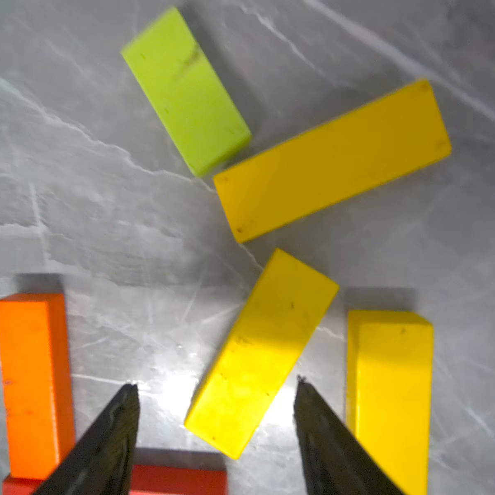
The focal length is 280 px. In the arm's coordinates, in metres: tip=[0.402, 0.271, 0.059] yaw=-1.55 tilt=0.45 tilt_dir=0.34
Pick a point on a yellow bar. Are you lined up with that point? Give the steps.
Yellow bar: at (291, 298)
Going straight down, the gripper lands at: (219, 356)
Error right in the image ≈ 0.032 m
Error up in the image ≈ 0.026 m
Image right, in the arm's axes = (cos(yaw), sin(yaw)) = (cos(-1.55), sin(-1.55)) = (0.021, -1.000)
Image up, in the arm's axes = (-sin(yaw), cos(yaw)) = (1.000, 0.021)
Move = error right × image right + error up × image up = 0.032 × (0.021, -1.000) + 0.026 × (1.000, 0.021) = (0.027, -0.031) m
Goal = tip + move = (0.402, 0.271) + (0.027, -0.031) = (0.429, 0.240) m
Length of the move = √(0.027² + (-0.031)²) = 0.041 m
Lined up (within 0.02 m)? 0.041 ≥ 0.02, so no
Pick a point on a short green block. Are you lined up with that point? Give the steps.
Short green block: at (183, 88)
Going straight down, the gripper lands at: (219, 356)
Error right in the image ≈ -0.016 m
Error up in the image ≈ 0.110 m
Image right, in the arm's axes = (cos(yaw), sin(yaw)) = (cos(-1.55), sin(-1.55)) = (0.021, -1.000)
Image up, in the arm's axes = (-sin(yaw), cos(yaw)) = (1.000, 0.021)
Move = error right × image right + error up × image up = -0.016 × (0.021, -1.000) + 0.110 × (1.000, 0.021) = (0.110, 0.018) m
Goal = tip + move = (0.402, 0.271) + (0.110, 0.018) = (0.512, 0.289) m
Length of the move = √(0.110² + 0.018²) = 0.111 m
Lined up (within 0.02 m)? 0.111 ≥ 0.02, so no
